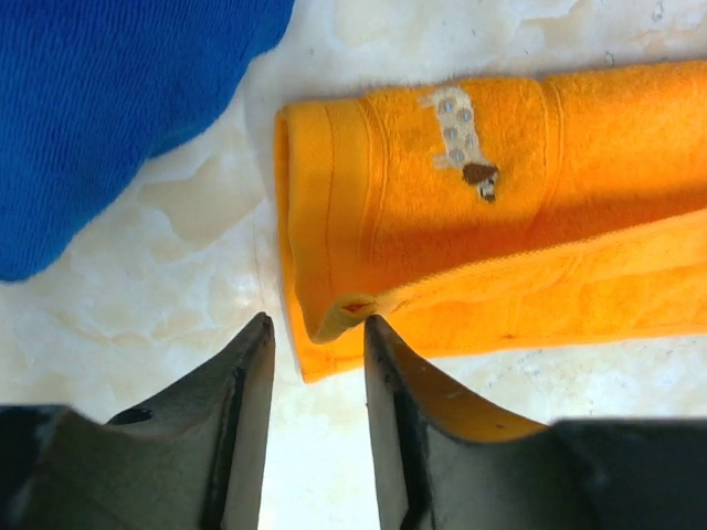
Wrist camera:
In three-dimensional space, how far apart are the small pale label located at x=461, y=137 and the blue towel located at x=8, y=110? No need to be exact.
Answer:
138 mm
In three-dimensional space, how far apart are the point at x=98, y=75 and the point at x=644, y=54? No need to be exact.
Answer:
198 mm
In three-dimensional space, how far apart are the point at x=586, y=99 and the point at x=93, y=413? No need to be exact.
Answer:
226 mm
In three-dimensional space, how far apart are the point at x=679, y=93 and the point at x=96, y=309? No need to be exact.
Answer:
231 mm
